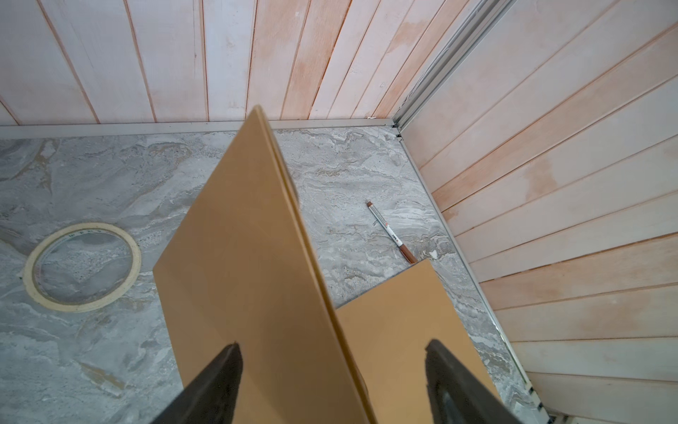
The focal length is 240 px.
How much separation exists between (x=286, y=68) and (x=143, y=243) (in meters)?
0.324

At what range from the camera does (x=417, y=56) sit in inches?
19.34

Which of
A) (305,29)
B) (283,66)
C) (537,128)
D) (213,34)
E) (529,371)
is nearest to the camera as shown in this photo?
(213,34)

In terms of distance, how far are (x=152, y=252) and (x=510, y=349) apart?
2.248ft

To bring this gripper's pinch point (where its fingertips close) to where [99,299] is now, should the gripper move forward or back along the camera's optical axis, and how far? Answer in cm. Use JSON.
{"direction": "forward", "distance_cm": 16.0}

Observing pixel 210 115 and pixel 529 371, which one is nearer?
pixel 210 115

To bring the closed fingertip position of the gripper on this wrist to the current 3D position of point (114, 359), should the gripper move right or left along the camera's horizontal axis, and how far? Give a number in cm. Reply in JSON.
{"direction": "left", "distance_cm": 22.5}

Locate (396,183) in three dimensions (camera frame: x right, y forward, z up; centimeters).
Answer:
(13.9, 52.3, 6.9)

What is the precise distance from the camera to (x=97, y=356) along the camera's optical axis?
0.240 metres

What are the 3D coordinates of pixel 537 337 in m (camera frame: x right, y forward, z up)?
(0.434, 0.499, -0.238)

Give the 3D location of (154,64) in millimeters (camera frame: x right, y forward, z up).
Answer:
(-235, 312, 188)

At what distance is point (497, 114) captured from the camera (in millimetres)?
474

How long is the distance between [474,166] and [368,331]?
41.1cm

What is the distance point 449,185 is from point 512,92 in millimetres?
208

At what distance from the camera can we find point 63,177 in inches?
11.20

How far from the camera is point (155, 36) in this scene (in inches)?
11.38

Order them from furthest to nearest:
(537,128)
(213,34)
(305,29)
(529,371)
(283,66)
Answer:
1. (529,371)
2. (537,128)
3. (283,66)
4. (305,29)
5. (213,34)

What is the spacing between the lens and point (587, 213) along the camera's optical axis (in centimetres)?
40.4

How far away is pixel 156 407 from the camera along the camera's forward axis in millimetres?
243

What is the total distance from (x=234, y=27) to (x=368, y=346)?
0.459m

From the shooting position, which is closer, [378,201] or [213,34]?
[213,34]

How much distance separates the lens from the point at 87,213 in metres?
0.281

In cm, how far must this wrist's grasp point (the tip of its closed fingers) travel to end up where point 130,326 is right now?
28.2

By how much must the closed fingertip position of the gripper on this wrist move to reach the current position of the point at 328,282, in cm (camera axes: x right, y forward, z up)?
(-0.7, 27.5, -4.5)

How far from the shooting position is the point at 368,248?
42.6 cm

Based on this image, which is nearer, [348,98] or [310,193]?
[310,193]
